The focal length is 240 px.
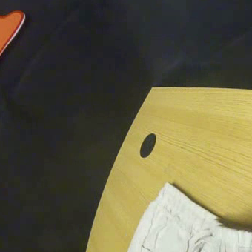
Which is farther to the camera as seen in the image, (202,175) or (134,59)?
(134,59)

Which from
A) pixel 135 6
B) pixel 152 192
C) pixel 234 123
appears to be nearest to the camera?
pixel 234 123

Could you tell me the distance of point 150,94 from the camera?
0.63m

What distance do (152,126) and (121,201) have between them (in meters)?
0.20

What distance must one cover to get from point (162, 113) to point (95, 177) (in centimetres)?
25.2

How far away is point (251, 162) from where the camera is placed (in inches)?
9.67

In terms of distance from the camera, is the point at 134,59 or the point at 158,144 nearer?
the point at 158,144

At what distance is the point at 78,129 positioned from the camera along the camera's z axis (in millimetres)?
571

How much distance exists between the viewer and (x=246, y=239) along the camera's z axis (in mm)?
129

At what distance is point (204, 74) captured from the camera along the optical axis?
615mm

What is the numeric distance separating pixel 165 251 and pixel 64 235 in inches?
14.89

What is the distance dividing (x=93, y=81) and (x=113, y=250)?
420mm

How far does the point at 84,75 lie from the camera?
55.1 cm

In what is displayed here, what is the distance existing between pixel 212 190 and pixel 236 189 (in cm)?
4.0

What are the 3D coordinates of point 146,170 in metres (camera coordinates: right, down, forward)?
(0.038, 0.096, 0.451)

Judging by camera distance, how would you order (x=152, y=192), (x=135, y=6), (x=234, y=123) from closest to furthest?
(x=234, y=123) < (x=152, y=192) < (x=135, y=6)

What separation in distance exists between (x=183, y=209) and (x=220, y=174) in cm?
7.5

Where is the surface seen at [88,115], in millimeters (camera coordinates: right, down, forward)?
(-94, -31, 578)

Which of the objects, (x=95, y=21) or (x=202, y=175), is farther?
(x=95, y=21)

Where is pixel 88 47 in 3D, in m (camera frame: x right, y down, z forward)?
(-0.109, -0.202, 0.533)

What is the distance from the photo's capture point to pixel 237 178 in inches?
9.93

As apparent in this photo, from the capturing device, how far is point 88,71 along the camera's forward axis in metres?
0.55

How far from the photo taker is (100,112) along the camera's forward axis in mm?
592
